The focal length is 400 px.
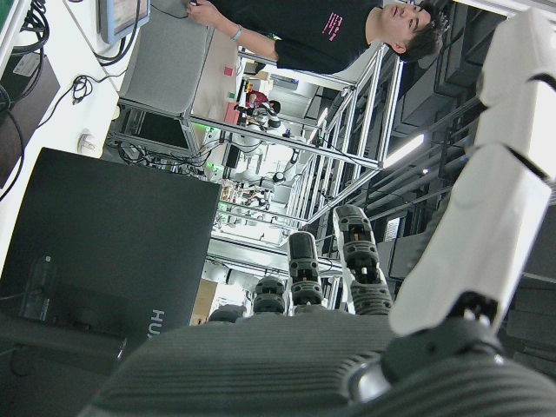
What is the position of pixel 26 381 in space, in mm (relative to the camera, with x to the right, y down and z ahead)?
(-405, 273, 641)

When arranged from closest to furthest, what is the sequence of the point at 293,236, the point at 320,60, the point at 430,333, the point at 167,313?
the point at 430,333 → the point at 293,236 → the point at 167,313 → the point at 320,60

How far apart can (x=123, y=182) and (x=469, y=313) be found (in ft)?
2.16

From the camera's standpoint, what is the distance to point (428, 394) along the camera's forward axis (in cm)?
6.4

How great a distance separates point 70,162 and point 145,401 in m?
0.69

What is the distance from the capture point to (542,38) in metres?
0.08

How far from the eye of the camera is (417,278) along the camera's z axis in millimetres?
81

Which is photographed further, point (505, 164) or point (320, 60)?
point (320, 60)

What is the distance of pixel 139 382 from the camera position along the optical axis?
78mm

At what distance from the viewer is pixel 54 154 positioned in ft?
2.22

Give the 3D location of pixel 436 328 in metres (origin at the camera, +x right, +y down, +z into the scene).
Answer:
(0.028, 0.021, 0.072)

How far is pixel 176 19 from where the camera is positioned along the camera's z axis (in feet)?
5.25

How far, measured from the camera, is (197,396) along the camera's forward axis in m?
0.07

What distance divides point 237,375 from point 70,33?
3.255ft

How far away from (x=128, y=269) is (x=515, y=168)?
645mm

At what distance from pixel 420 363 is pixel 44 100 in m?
0.81

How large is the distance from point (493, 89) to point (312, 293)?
0.15 m

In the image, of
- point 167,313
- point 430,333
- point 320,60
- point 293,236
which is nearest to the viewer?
point 430,333

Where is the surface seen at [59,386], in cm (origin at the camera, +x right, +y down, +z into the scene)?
(-34.9, 27.8, 63.8)

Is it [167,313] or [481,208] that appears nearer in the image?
[481,208]

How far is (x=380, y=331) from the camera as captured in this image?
0.10 m

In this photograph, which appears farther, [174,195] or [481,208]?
[174,195]

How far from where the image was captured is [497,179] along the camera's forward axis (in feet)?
0.25
